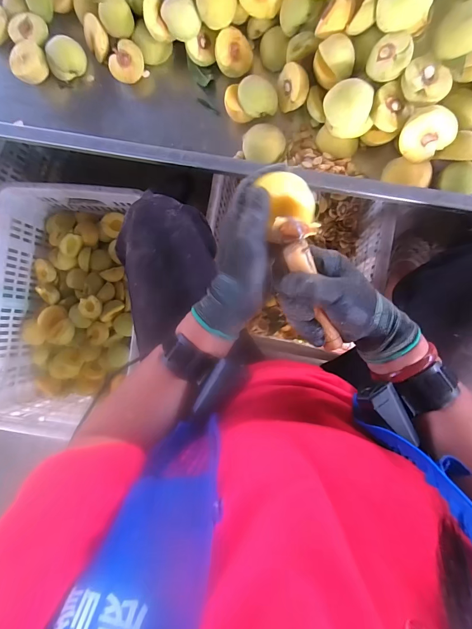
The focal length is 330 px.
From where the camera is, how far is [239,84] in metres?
0.490

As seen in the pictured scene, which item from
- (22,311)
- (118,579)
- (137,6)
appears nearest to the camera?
(118,579)

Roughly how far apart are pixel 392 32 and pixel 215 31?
0.254 m

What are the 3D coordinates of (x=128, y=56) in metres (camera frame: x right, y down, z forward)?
(-0.172, -0.415, 0.522)

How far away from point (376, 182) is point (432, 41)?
18.1 centimetres

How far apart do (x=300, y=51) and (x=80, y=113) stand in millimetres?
381

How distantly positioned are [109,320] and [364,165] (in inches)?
25.39

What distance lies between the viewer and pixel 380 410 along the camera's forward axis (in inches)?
12.54

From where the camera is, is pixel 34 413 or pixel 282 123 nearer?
pixel 282 123

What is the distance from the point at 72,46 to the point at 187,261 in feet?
1.409

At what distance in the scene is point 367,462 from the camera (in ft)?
0.799

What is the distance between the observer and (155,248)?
44.0cm

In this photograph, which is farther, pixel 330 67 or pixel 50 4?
pixel 50 4

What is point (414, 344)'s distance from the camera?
315mm

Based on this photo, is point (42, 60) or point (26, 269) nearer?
point (42, 60)

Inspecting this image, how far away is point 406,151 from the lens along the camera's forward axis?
0.448m

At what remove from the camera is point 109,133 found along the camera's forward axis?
560 millimetres

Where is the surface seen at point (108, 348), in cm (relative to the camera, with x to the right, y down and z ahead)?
(-32.2, 8.5, 82.1)

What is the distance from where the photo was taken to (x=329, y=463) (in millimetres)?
246

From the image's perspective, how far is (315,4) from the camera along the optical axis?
441 mm

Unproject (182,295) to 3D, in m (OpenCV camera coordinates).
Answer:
(-0.078, -0.027, 0.469)

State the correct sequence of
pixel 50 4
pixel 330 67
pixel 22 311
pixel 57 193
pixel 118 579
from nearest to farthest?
pixel 118 579 < pixel 330 67 < pixel 50 4 < pixel 57 193 < pixel 22 311

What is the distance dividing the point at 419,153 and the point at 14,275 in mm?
839
